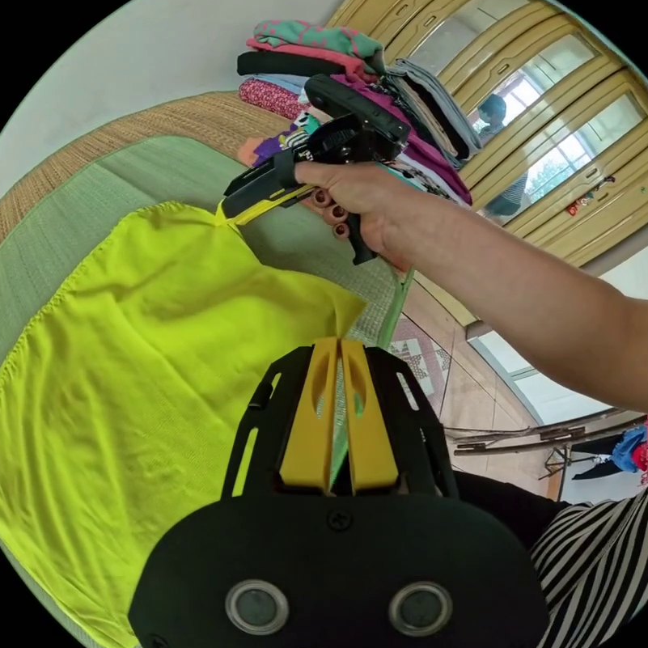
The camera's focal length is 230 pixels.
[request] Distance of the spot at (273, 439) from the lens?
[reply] 70 millimetres.
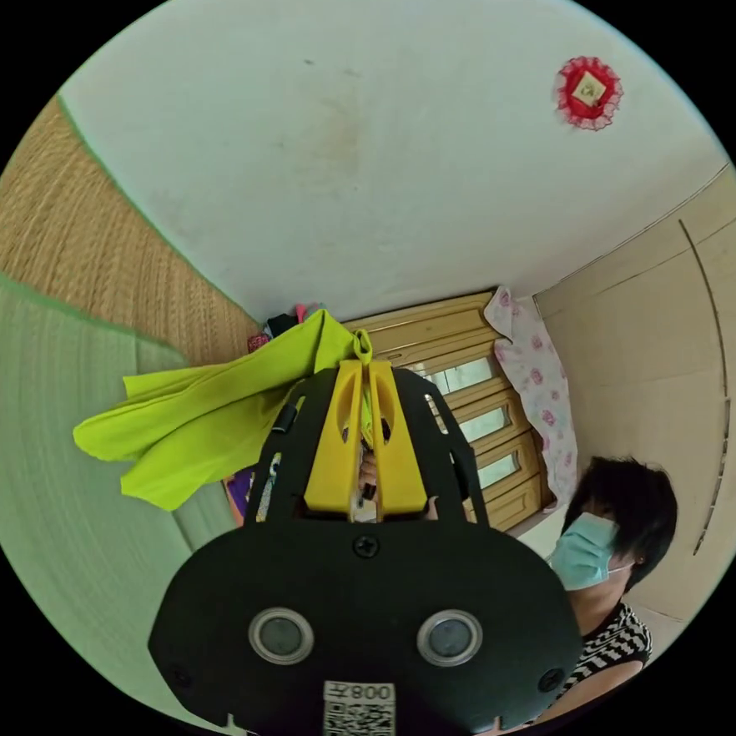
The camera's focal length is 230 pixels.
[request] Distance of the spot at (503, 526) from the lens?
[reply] 1485 millimetres.
